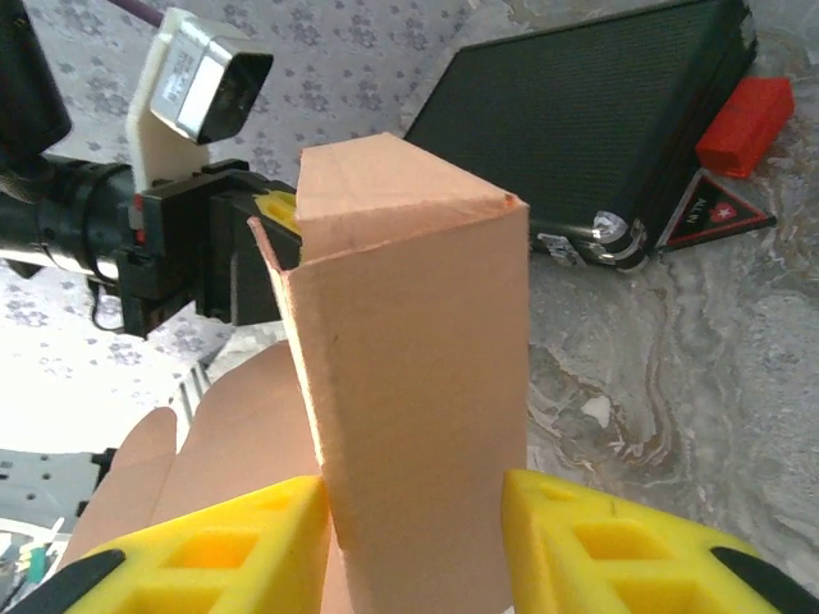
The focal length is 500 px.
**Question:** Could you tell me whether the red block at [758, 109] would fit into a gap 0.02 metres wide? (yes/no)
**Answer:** no

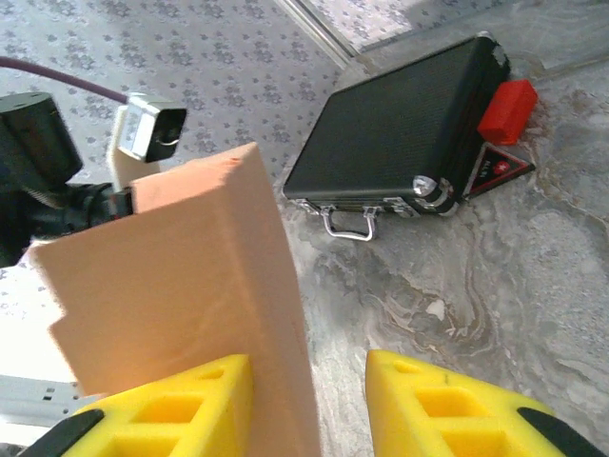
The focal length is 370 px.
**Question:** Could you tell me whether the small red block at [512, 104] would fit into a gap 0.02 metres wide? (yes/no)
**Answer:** no

